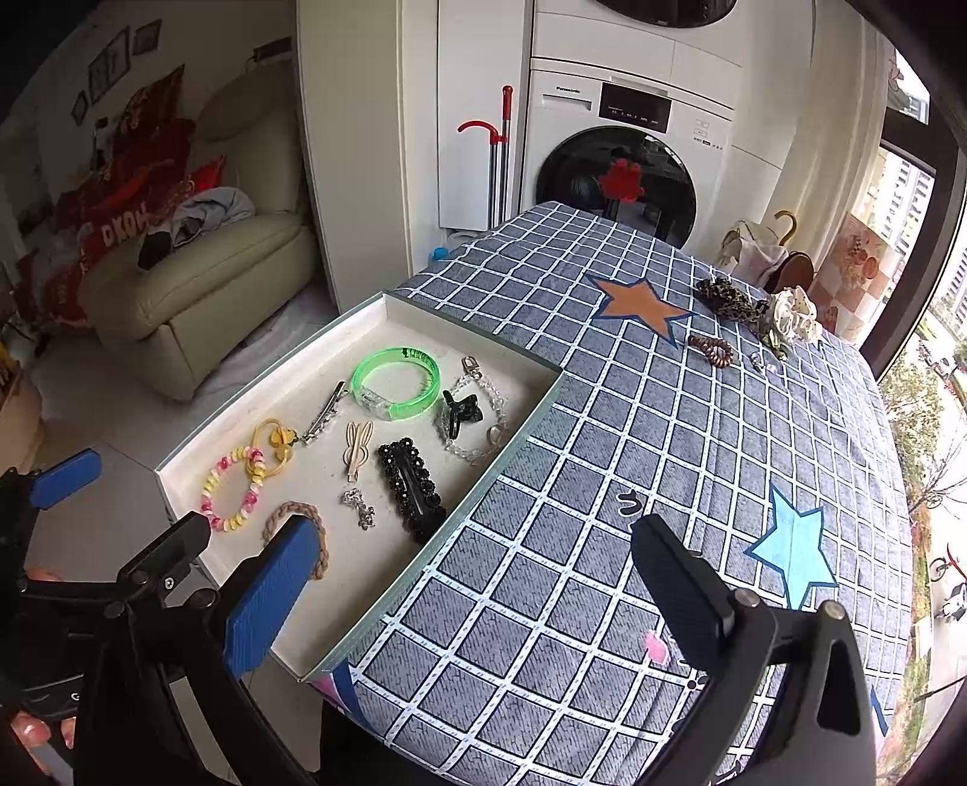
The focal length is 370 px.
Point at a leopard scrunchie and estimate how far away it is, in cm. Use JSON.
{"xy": [729, 299], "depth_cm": 40.6}
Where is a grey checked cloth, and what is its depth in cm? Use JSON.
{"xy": [634, 424], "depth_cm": 30.7}
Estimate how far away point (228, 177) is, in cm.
91.0
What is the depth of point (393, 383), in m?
0.324
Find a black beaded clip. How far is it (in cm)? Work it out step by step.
Pixel: (411, 487)
Opposite edges: (394, 499), (432, 481)
Apparent size = √((432 - 394)² + (499 - 481)²) = 42 px
Actual size ≈ 3.0 cm
Distance from the camera = focal length · actual size / apparent size = 370 · 3.0 / 42 = 26.4 cm
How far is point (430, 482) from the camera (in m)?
0.257
